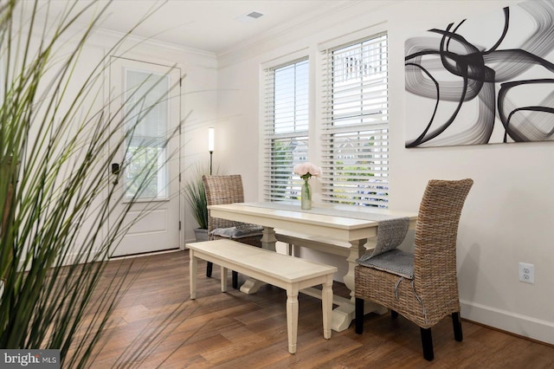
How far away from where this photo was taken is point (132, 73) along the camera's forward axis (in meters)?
4.82

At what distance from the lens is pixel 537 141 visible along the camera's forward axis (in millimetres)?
2473

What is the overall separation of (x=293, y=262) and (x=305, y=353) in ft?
1.99

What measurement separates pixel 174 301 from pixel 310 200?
138 cm

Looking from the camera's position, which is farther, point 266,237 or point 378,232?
point 266,237

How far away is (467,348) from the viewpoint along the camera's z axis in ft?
7.71

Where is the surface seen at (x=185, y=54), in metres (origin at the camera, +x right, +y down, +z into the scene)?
(-1.22, -1.74, 5.23)

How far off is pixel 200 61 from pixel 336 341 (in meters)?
4.19

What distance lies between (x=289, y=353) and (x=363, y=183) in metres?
1.81

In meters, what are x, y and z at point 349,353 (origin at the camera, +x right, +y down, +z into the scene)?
(0.42, 0.99, 2.29)

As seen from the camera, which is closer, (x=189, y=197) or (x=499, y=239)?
(x=499, y=239)

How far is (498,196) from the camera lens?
8.76 feet

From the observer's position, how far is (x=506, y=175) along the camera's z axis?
2629mm

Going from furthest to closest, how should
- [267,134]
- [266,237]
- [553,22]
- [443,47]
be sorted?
[267,134]
[266,237]
[443,47]
[553,22]

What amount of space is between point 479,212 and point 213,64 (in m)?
4.07

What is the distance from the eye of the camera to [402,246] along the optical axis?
3.26 meters

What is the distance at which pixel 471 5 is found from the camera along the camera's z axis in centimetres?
279

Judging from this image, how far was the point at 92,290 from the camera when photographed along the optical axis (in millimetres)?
505

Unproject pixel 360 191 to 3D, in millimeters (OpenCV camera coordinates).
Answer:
(781, 69, 3658)

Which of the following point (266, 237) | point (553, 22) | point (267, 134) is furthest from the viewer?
point (267, 134)

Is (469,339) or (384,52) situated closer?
(469,339)

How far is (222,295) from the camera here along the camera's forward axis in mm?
3340

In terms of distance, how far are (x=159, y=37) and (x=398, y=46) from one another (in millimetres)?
2989
